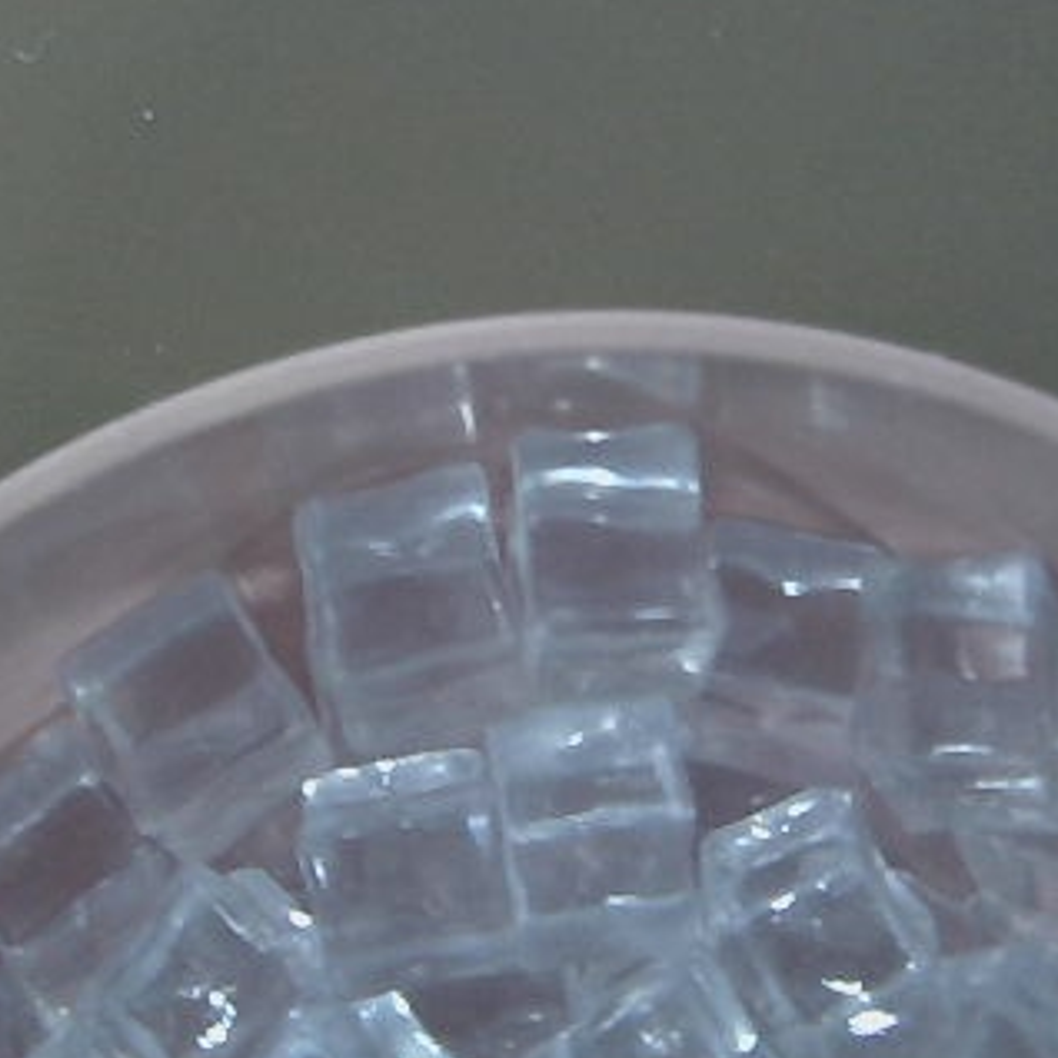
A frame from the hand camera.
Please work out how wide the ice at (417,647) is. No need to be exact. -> 2 cm.
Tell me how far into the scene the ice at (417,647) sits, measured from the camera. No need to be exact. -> 17 cm.
